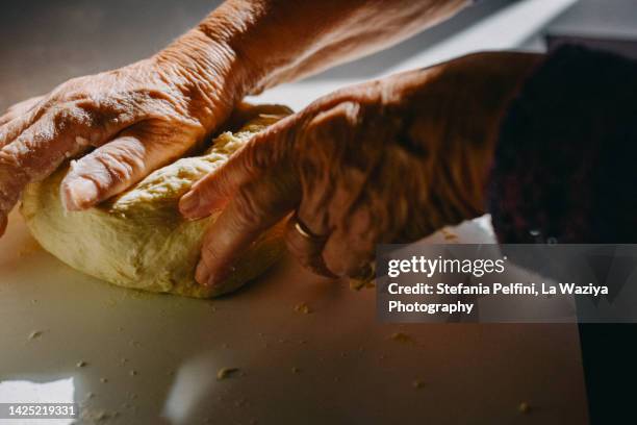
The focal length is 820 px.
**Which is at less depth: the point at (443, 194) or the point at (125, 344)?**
The point at (443, 194) is nearer the lens.

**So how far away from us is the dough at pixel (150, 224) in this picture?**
Estimated at 593 millimeters.

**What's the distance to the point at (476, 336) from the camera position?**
579 millimeters.

